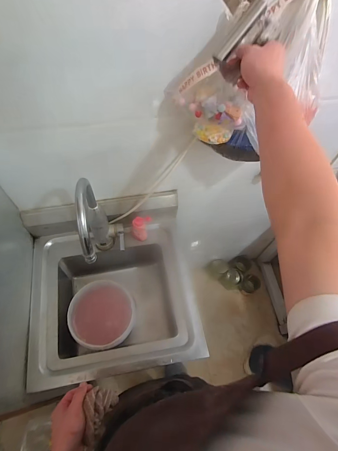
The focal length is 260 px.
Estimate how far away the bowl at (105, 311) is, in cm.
84.2
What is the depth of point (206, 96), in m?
0.522
